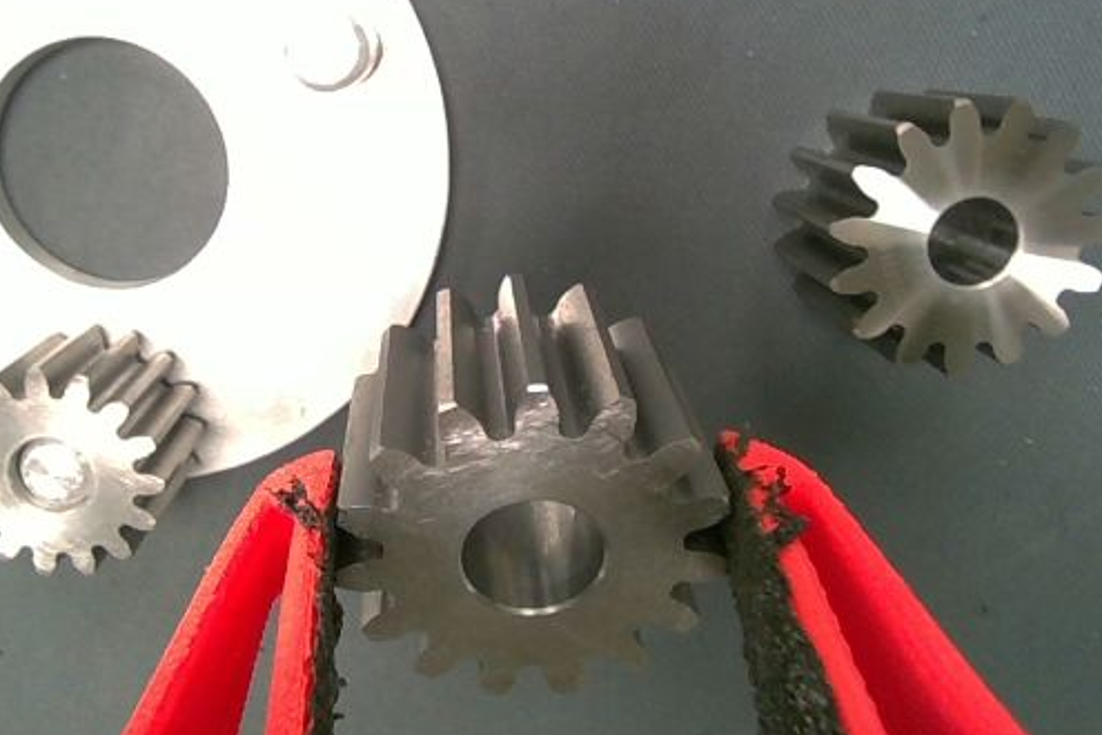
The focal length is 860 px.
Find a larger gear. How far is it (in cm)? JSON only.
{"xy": [533, 479], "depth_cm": 8.3}
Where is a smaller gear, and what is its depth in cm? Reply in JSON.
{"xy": [72, 446], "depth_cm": 15.8}
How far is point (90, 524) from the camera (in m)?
0.161
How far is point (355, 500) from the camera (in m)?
0.084
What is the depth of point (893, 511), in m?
0.197
